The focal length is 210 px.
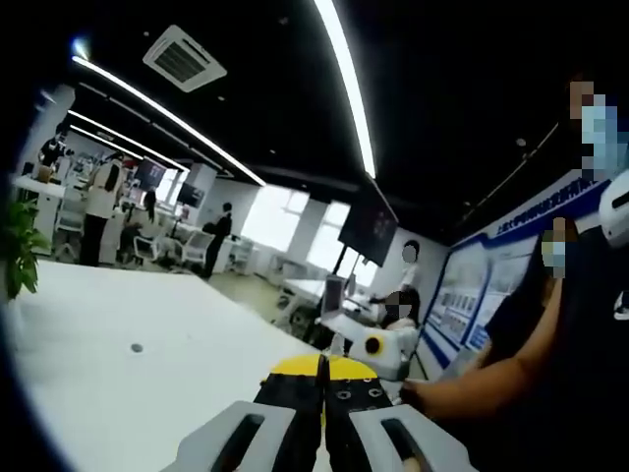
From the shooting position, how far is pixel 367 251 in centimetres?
112.7

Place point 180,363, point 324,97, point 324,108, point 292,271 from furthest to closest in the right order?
point 292,271, point 324,108, point 324,97, point 180,363

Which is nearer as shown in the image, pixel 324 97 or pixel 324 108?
pixel 324 97

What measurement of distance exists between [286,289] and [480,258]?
9.127 ft

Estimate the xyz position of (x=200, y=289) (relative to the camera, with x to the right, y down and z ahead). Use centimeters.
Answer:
(-69.8, 18.0, 101.3)

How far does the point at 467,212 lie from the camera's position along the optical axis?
311.6 cm

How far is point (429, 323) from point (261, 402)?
161.71 inches

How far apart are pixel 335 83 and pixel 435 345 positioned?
3.715 meters

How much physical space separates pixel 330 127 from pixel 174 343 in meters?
2.932

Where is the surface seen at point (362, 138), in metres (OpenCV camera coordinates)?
(0.391, -1.264, 1.926)

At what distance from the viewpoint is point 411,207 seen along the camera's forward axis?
12.228 ft

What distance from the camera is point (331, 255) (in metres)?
4.839

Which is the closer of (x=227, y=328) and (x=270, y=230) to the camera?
(x=227, y=328)

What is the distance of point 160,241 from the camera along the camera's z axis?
2402 mm

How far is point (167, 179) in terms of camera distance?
4602mm

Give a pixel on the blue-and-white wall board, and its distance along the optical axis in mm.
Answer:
(462, 300), 2518 mm

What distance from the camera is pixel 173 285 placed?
863mm

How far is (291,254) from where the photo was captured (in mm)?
5027
